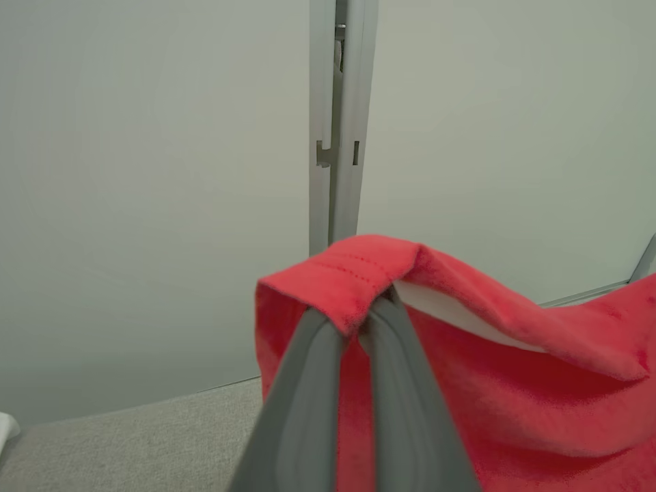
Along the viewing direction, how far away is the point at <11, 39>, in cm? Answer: 30.5 cm
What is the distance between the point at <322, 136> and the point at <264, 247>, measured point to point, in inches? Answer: 7.1 in
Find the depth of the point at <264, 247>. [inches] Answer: 19.5 in
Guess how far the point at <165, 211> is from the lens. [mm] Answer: 428 mm
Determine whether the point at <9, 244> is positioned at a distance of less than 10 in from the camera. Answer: nope
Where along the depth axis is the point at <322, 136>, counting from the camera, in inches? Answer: 17.3 in
